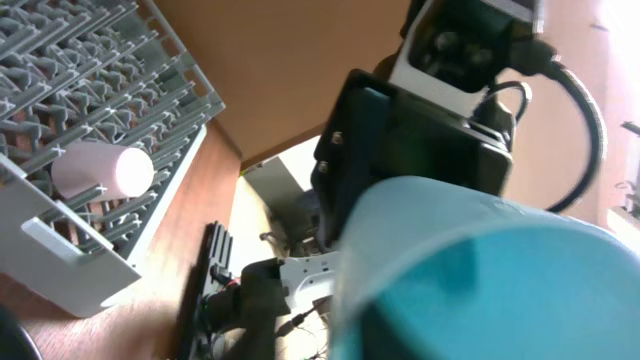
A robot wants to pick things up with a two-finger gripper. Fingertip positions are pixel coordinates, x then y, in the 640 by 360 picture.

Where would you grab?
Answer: [[109, 35], [131, 66]]

